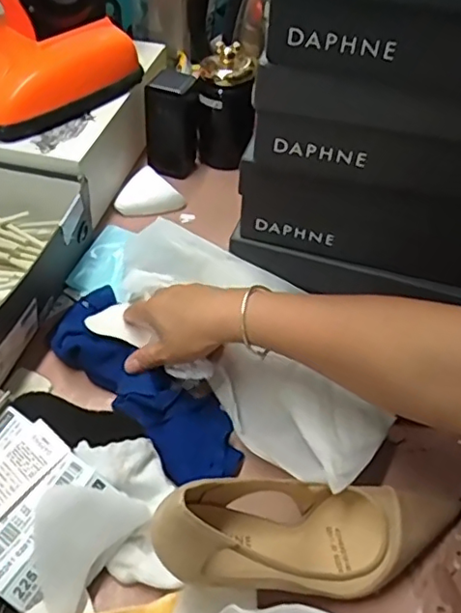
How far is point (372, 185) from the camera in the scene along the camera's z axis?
0.480 metres

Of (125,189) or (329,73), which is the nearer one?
(329,73)

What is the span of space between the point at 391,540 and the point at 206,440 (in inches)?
6.25

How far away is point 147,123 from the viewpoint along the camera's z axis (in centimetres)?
72.9

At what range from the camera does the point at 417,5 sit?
365 millimetres

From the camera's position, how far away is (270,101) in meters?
0.452

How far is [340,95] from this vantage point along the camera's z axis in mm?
432

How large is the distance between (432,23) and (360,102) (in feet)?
0.247

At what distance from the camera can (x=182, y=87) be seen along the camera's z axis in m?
0.695

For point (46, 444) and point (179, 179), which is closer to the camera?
point (46, 444)

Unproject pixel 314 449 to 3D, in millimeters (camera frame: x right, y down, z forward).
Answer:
(66, 113, 501)

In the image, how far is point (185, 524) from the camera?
0.382 m

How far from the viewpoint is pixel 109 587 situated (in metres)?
0.461

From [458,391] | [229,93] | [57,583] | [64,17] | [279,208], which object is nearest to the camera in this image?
[458,391]

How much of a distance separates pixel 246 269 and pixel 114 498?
247 mm

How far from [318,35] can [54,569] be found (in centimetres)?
41.3

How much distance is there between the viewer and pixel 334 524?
19.40 inches

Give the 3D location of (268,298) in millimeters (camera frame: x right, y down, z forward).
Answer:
(29, -7, 476)

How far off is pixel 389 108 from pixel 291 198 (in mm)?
122

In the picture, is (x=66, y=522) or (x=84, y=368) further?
(x=84, y=368)

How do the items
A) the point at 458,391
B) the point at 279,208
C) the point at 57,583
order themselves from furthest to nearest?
the point at 279,208 > the point at 57,583 > the point at 458,391

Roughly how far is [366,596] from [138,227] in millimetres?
450

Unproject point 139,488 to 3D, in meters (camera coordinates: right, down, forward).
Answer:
(-0.070, 0.139, 0.474)
